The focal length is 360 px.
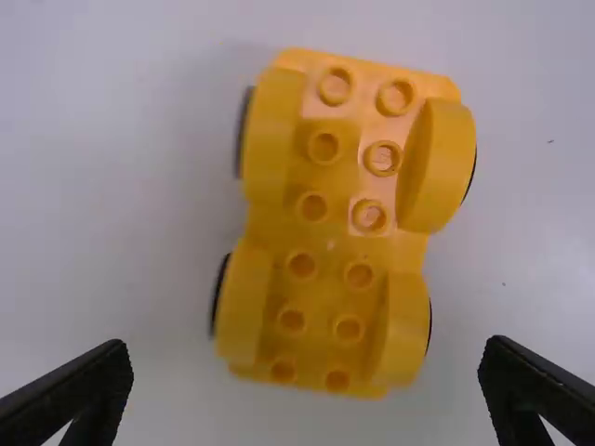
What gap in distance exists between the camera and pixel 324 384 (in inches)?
3.86

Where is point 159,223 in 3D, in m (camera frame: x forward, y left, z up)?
(0.115, 0.046, 0.001)

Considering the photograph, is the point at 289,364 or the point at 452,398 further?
the point at 452,398

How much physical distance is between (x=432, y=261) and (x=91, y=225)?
0.110m

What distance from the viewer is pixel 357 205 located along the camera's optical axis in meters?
0.089

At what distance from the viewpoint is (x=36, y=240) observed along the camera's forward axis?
4.56 inches

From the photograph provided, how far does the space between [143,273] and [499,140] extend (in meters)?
0.121

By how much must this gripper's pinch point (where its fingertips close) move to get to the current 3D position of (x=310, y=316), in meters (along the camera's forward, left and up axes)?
(0.000, -0.001, 0.011)

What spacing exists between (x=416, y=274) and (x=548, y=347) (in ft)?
0.233

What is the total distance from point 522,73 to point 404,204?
6.2 cm

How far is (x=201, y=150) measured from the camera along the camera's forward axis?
111 millimetres

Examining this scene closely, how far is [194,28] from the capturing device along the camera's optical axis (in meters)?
0.105

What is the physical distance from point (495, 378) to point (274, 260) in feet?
0.203

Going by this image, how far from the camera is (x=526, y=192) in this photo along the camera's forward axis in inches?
4.51

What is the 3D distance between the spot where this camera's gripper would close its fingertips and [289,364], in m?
0.006

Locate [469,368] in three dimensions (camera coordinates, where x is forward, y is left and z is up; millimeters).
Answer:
(126, -57, -49)

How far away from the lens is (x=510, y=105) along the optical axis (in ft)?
0.359

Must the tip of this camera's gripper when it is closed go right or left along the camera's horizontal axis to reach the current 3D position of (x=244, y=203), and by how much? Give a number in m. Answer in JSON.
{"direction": "left", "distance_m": 0.020}

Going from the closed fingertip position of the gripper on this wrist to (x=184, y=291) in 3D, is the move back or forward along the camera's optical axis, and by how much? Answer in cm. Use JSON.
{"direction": "forward", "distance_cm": 2.5}

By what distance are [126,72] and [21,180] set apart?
48 mm

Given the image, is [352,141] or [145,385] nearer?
[352,141]

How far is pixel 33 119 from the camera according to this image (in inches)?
4.29

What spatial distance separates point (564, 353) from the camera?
125 millimetres

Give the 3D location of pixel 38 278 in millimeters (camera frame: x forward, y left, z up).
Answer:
(118, 88, -17)

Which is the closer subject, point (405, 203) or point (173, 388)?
point (405, 203)
